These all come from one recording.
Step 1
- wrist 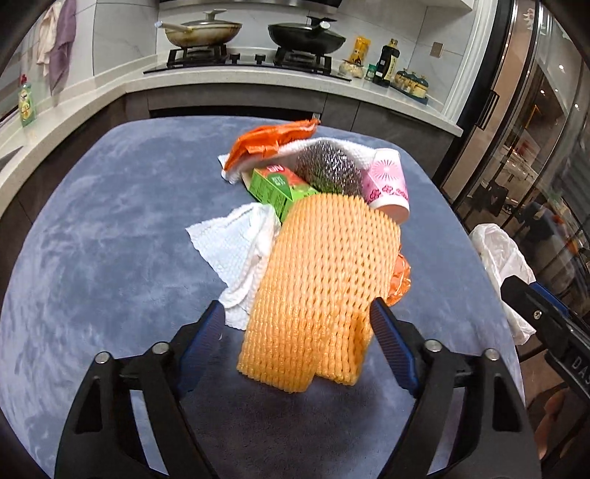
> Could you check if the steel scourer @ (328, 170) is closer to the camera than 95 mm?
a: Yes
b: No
b
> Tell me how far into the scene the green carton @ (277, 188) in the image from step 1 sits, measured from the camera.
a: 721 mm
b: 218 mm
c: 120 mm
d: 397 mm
b
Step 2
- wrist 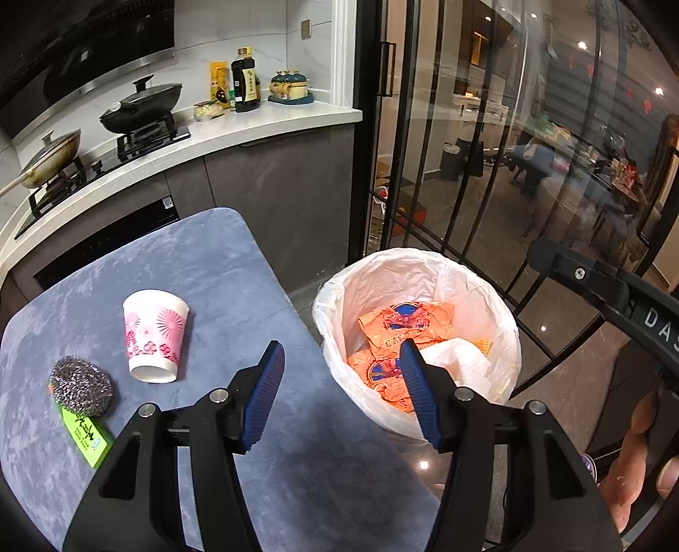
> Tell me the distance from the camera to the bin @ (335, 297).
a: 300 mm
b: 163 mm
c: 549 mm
a
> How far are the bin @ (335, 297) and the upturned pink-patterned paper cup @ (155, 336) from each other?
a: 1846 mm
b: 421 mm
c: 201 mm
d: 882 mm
c
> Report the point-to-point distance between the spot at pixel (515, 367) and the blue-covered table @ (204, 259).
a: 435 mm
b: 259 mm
a
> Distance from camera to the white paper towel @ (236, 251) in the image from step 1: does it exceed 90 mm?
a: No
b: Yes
b
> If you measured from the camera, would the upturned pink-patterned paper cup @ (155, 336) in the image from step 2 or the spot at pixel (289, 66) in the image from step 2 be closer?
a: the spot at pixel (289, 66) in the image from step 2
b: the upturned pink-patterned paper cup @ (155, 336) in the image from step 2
b
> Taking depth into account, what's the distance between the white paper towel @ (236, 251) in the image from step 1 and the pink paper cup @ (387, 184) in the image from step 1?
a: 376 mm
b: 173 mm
b
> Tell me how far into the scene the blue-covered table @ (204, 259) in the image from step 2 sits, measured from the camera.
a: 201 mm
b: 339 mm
b
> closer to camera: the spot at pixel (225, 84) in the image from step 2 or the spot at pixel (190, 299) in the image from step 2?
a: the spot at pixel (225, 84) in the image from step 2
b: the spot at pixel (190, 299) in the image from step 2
b
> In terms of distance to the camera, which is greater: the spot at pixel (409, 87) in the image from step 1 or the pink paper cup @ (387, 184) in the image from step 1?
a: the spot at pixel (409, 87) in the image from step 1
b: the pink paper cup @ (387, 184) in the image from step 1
a
